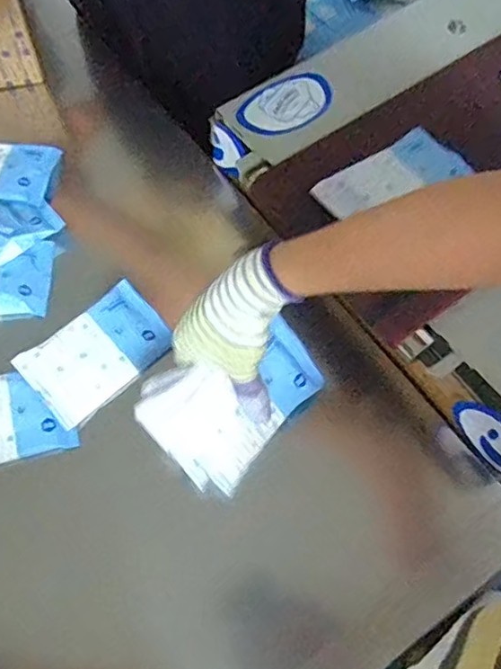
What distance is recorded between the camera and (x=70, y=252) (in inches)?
41.36

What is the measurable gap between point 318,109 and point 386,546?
1.682 ft

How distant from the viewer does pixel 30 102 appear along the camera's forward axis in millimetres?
714

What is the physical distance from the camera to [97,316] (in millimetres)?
544

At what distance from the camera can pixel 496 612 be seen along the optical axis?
36.7 centimetres

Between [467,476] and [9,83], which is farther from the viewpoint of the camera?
[9,83]

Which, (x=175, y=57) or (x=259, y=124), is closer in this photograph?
(x=259, y=124)

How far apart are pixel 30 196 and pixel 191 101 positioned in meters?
0.23

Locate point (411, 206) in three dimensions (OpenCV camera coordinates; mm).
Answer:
(95, -76, 352)

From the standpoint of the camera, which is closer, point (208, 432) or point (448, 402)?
point (208, 432)

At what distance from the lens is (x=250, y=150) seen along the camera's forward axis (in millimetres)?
570

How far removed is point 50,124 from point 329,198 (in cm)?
44.1

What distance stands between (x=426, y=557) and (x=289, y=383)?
35.6cm

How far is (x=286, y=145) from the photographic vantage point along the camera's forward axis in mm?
569

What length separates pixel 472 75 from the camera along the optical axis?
0.61 m

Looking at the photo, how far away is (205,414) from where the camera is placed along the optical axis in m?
0.45

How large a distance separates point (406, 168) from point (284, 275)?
20.1 cm

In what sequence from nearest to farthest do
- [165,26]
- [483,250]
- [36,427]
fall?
[483,250] < [36,427] < [165,26]

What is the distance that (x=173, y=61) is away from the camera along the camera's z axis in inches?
26.14

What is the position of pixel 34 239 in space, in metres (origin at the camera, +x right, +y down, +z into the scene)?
(-0.219, -0.096, 0.578)

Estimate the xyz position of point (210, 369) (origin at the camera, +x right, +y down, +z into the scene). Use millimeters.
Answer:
(-32, 27, 458)

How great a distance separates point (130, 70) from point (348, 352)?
1.455 feet

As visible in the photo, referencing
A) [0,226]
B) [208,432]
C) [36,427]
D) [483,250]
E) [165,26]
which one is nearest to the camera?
[483,250]
